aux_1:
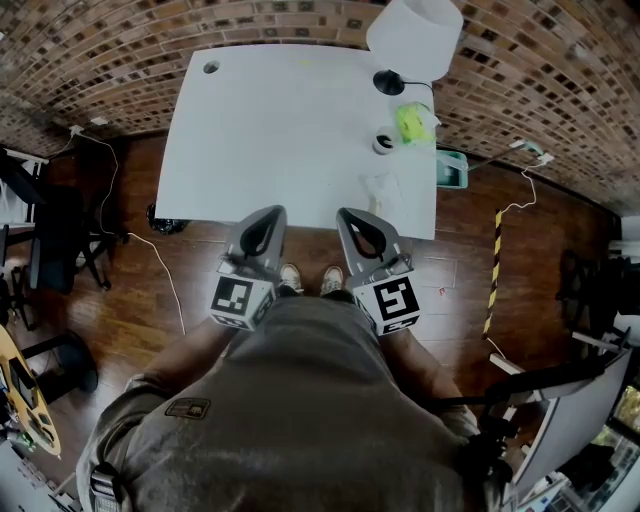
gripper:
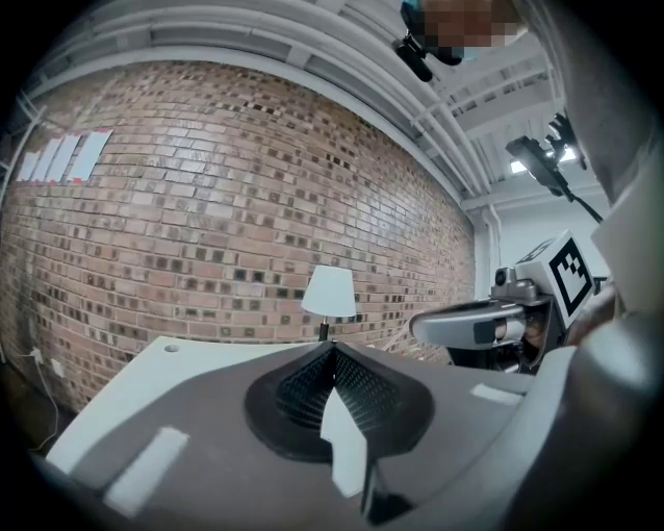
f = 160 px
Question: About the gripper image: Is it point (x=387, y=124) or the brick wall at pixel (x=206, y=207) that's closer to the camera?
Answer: brick wall at pixel (x=206, y=207)

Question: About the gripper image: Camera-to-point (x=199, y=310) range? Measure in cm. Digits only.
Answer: 49.6

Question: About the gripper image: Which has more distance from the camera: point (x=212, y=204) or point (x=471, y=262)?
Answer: point (x=471, y=262)

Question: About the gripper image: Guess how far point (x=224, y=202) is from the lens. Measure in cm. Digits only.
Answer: 55.3

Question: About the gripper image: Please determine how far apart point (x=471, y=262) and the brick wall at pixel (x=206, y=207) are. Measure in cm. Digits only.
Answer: 343.9

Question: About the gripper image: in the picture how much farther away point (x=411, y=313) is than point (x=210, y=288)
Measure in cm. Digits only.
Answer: 62.5

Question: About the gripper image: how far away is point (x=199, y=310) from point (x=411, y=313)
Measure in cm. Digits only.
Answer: 135.0

